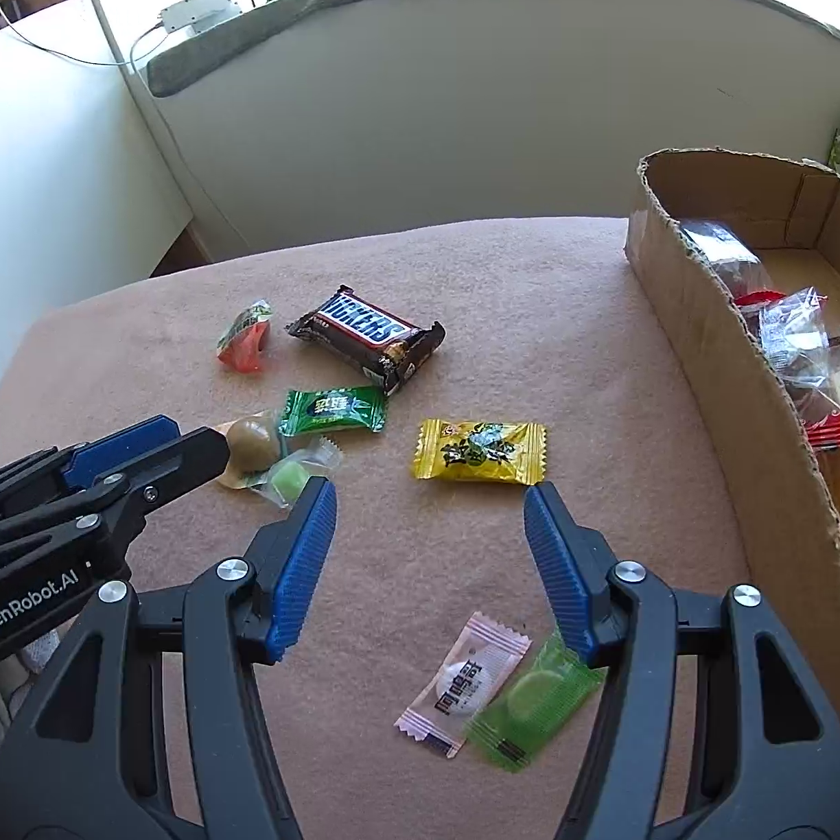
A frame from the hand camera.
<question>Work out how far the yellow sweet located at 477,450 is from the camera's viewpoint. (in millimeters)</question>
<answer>150 mm</answer>
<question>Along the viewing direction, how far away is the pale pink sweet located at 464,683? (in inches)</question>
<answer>4.2 in</answer>
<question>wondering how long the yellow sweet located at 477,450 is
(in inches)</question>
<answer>1.9 in</answer>
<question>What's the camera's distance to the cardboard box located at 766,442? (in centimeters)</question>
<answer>9.1 cm</answer>
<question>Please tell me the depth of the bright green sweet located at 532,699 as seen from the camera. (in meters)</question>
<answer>0.099 m</answer>
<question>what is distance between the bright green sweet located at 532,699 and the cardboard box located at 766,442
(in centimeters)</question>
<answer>10.3 cm</answer>
